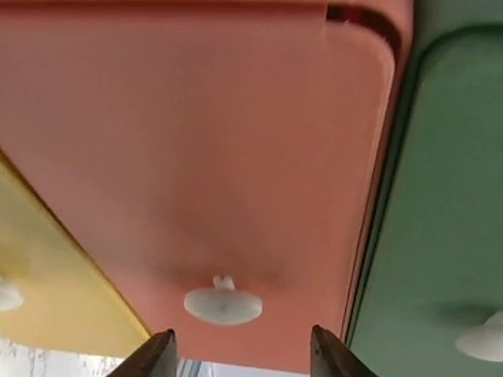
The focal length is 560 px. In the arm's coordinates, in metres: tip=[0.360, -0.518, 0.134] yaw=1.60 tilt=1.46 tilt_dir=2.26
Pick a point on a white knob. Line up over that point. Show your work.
White knob: pixel (500, 340)
Spot straight below the gripper: (241, 342)
Offset right in the image ≈ -0.003 m
Offset up in the image ≈ 0.004 m
Image right, in the arm's axes = (cos(yaw), sin(yaw)) = (cos(1.60), sin(1.60)) = (-0.029, 1.000)
Image up, in the arm's axes = (-sin(yaw), cos(yaw)) = (-1.000, -0.029)
Move = offset right × image right + offset up × image up = -0.003 × (-0.029, 1.000) + 0.004 × (-1.000, -0.029) = (-0.004, -0.003) m
Goal = tip + move = (0.360, -0.518) + (-0.004, -0.003) = (0.356, -0.521) m
Length of the move = √((-0.004)² + (-0.003)²) = 0.005 m
Lined up before moving (within 0.02 m)? 0.005 < 0.02, so yes
